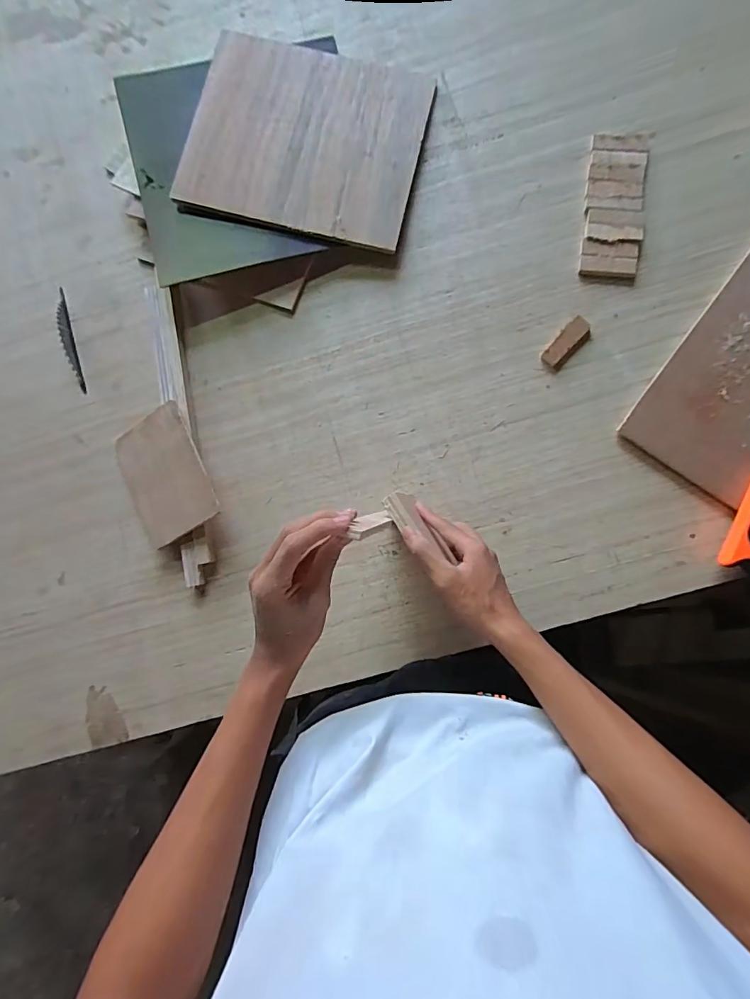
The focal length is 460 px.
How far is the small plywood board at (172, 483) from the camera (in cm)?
58.2
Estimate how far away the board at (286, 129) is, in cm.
59.6
